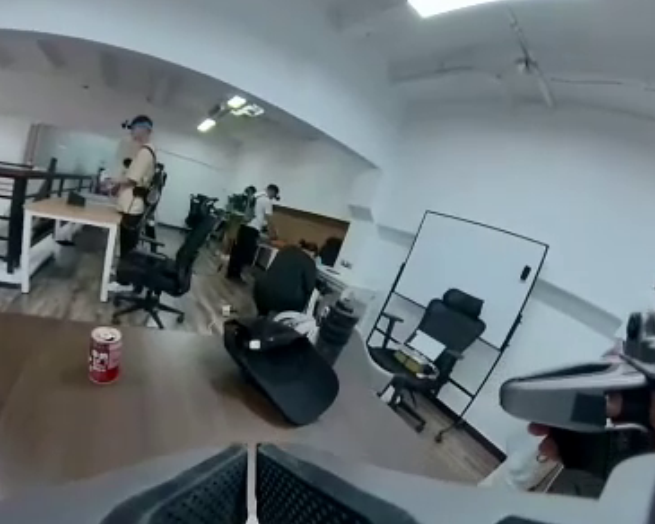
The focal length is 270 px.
How far does the spot at pixel <361, 288> sit from the spot at pixel <309, 131>?
1) 1.8 meters
2) 3.0 meters
3) 1.0 meters
4) 5.0 meters
1) 1.8 meters
Of the spot at pixel <137, 436> and the spot at pixel <302, 347>, which lies nearer to the camera?
1) the spot at pixel <137, 436>
2) the spot at pixel <302, 347>
1) the spot at pixel <137, 436>
Can you tell how far the spot at pixel <212, 388> is from the camera?
1) 0.9 meters
2) 1.9 meters
3) 0.4 meters
3) 0.4 meters
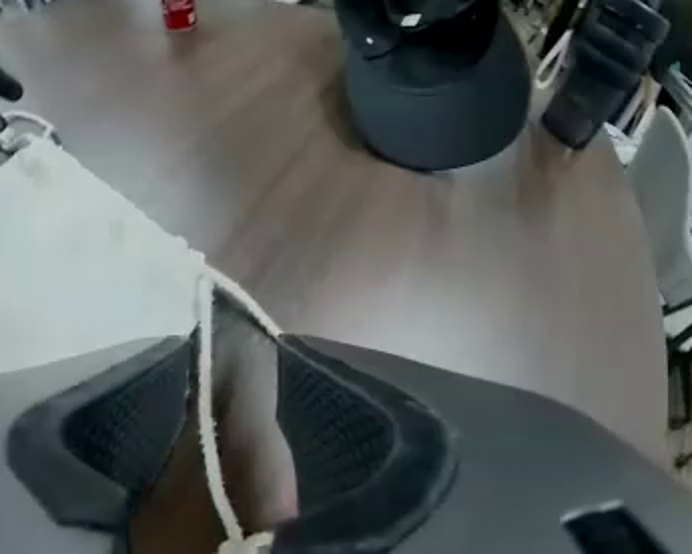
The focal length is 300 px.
How far does the spot at pixel <263, 438> sit from the spot at pixel <325, 163>?
1) 0.1 meters
2) 0.2 meters
3) 0.3 meters
4) 0.6 meters
2) 0.2 meters
Of the spot at pixel <183, 225> and the spot at pixel <327, 167>, which lies nearer to the camera?
1) the spot at pixel <183, 225>
2) the spot at pixel <327, 167>
1) the spot at pixel <183, 225>
Can you tell how far the spot at pixel <492, 253> is from the camera?
1) 0.4 meters
2) 0.2 meters
2) 0.2 meters
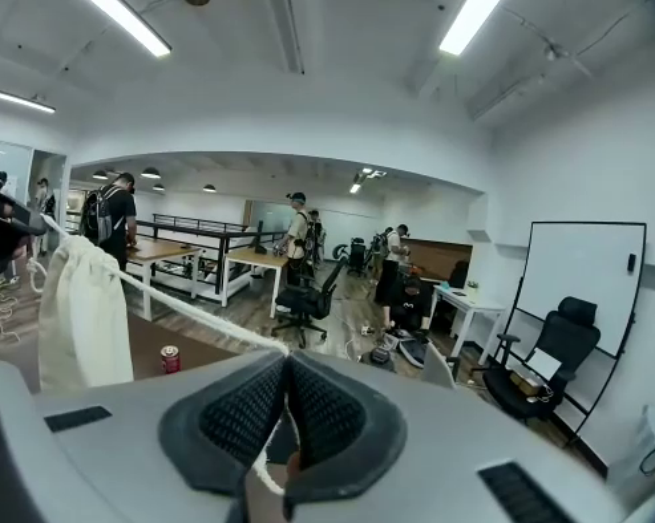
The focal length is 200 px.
How far does the spot at pixel <432, 129> sit from the spot at pixel <368, 108>?
1) 0.9 meters
2) 0.5 meters
1) 0.9 meters
Of the spot at pixel <432, 129> and the spot at pixel <320, 187>, which lies nearer to the camera?
1) the spot at pixel <432, 129>
2) the spot at pixel <320, 187>
1) the spot at pixel <432, 129>
Can you tell how far the spot at pixel <392, 84> is from the camera?
1) 1.5 meters
2) 3.1 meters
3) 2.1 meters
3) 2.1 meters
